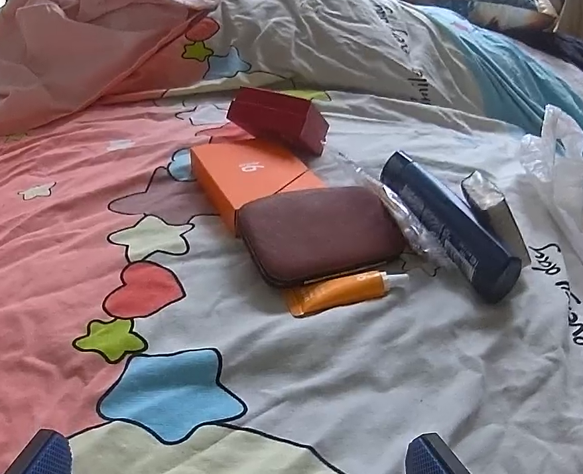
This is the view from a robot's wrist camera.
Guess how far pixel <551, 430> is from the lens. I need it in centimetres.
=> 17.4 centimeters
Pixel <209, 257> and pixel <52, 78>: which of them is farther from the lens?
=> pixel <52, 78>
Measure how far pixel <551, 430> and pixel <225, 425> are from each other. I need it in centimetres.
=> 17.8 centimeters
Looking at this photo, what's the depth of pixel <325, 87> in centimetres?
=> 51.1 centimeters
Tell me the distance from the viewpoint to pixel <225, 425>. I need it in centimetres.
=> 16.8 centimeters
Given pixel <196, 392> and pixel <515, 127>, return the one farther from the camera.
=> pixel <515, 127>
